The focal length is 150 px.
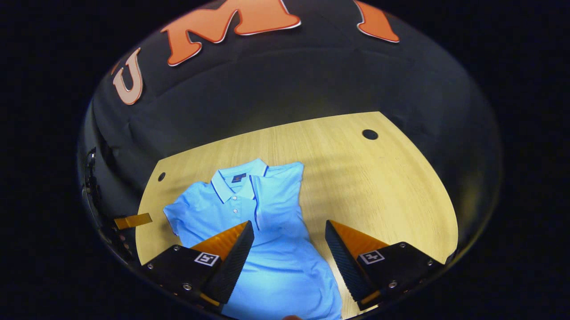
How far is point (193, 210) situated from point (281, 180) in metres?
0.25

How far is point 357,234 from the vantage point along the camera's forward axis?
10.0cm

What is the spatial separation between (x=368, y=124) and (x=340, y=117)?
0.344ft

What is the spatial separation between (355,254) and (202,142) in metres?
0.59

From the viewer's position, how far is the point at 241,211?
279mm

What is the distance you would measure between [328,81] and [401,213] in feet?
1.35

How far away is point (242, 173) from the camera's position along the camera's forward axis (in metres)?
0.35

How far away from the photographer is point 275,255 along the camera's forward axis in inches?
7.98

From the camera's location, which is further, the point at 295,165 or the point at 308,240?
the point at 295,165

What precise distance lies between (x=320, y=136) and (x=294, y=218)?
0.918 ft

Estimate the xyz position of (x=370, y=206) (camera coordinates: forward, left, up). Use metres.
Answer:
(0.238, -0.168, -0.096)

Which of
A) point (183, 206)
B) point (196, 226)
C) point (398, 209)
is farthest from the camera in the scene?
point (183, 206)

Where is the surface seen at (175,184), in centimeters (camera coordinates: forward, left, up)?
(38.3, 38.6, -8.1)

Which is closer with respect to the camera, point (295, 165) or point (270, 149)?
point (295, 165)

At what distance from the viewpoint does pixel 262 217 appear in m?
0.26

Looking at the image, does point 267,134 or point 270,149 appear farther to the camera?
point 267,134

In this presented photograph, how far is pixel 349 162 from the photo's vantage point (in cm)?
32.4

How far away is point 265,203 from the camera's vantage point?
280 mm

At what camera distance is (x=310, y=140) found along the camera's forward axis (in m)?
0.41

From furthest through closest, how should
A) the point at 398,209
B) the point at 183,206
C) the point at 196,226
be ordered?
the point at 183,206 → the point at 196,226 → the point at 398,209

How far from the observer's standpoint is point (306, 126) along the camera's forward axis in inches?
18.00

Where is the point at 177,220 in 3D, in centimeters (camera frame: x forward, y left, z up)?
(27.6, 29.9, -17.8)

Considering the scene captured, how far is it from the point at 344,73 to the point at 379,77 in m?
0.12
